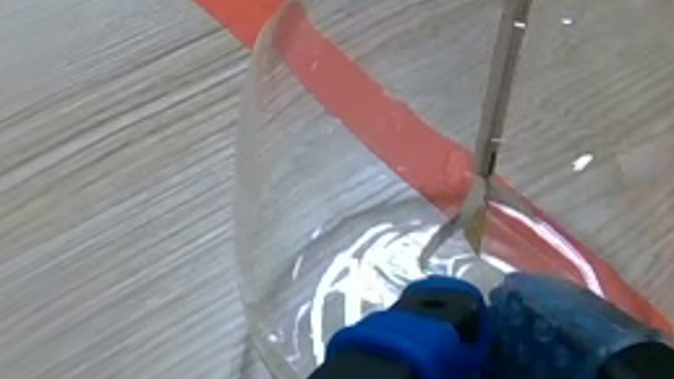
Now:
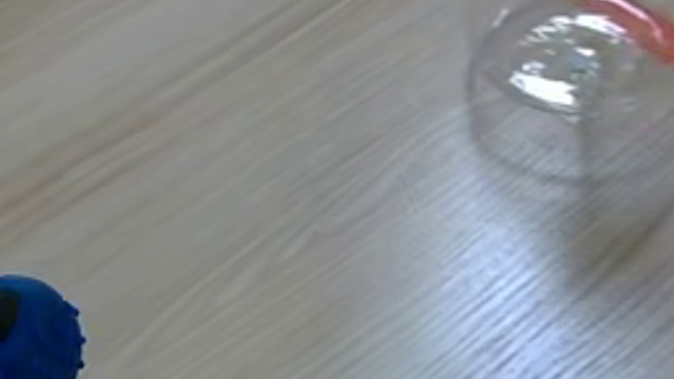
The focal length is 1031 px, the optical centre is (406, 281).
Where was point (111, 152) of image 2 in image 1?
out of view
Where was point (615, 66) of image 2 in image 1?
out of view
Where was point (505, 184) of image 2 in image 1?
out of view
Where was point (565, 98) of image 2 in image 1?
out of view
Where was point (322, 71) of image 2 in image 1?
out of view
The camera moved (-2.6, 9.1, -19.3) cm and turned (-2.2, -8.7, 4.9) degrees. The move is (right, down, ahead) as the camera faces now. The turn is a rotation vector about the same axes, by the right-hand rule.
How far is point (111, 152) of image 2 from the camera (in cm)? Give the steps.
Same point in image 1: out of view, so can't triangulate
Depth ~ 42.1 cm
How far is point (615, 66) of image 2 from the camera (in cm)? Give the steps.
Same point in image 1: out of view, so can't triangulate
Depth ~ 38.2 cm
